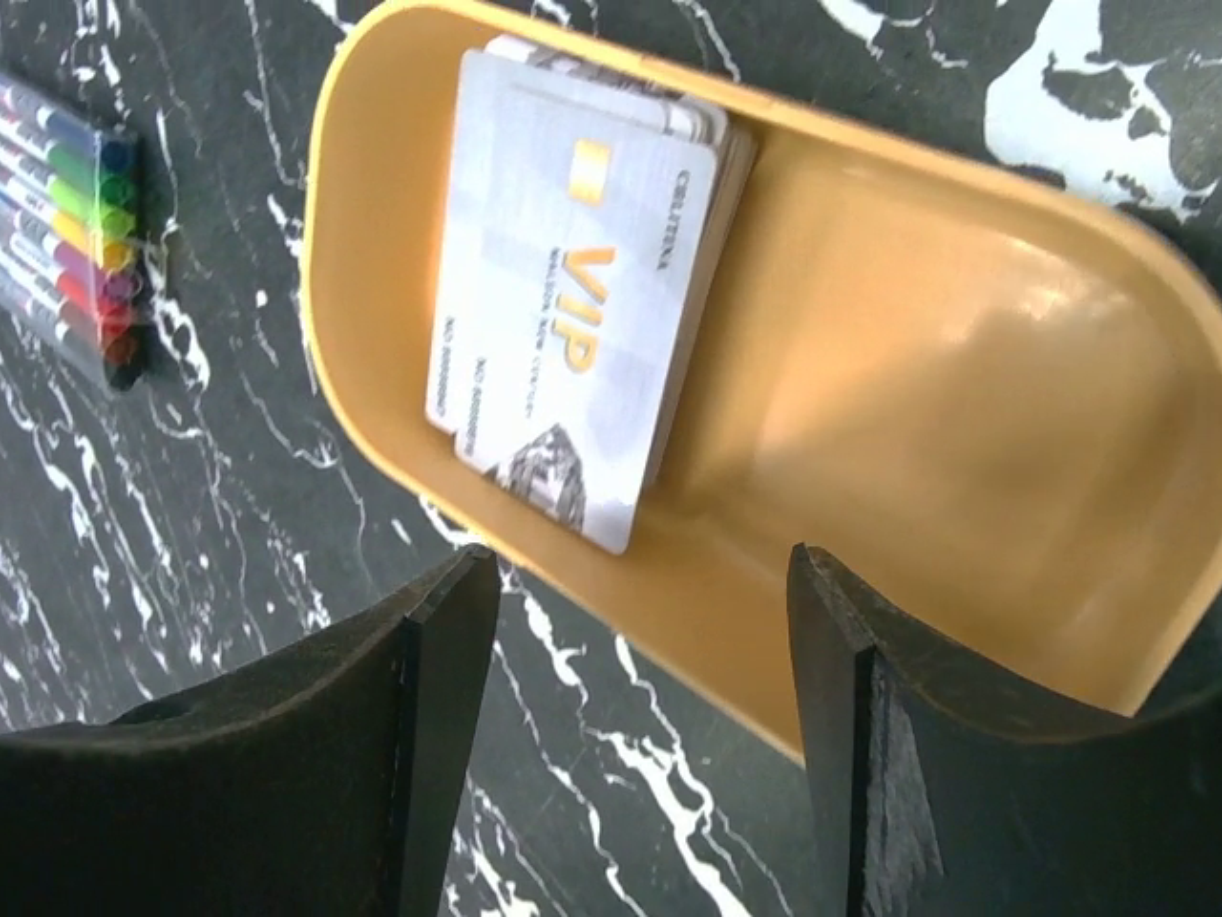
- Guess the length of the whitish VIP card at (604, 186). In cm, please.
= 8.5
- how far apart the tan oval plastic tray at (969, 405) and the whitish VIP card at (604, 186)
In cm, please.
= 8.1
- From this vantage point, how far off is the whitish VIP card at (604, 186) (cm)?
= 15.8
